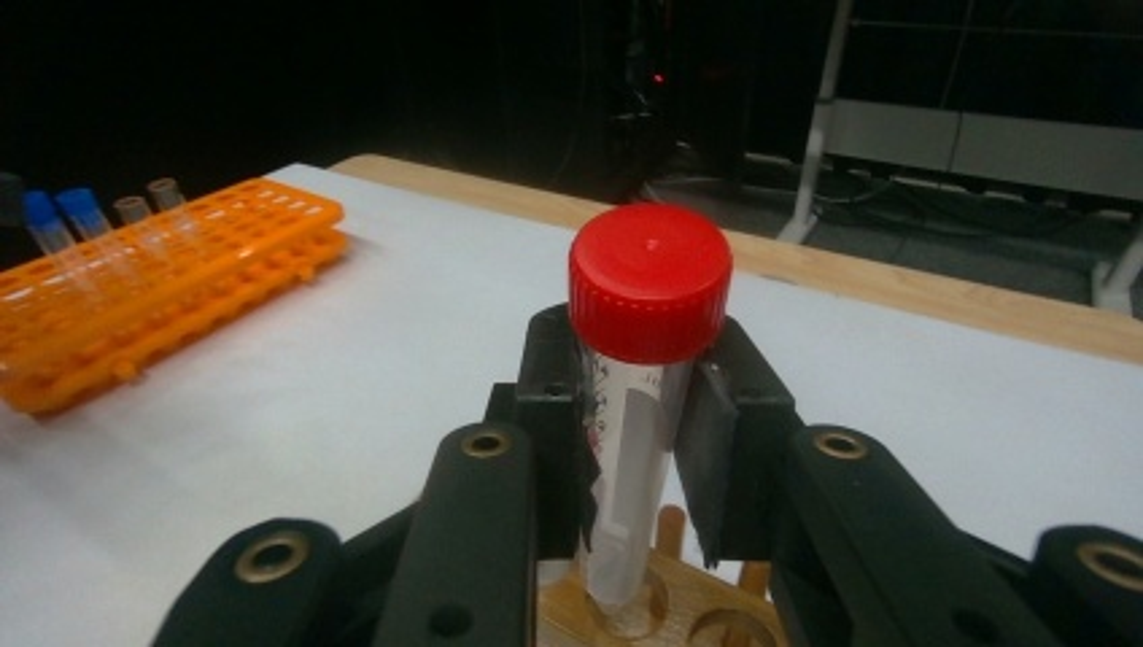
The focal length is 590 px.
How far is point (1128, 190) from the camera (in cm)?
132.4
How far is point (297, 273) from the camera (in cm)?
45.0
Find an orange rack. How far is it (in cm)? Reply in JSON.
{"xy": [208, 260], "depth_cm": 40.1}
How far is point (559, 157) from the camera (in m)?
1.652
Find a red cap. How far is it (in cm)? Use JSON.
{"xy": [648, 262], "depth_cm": 7.1}
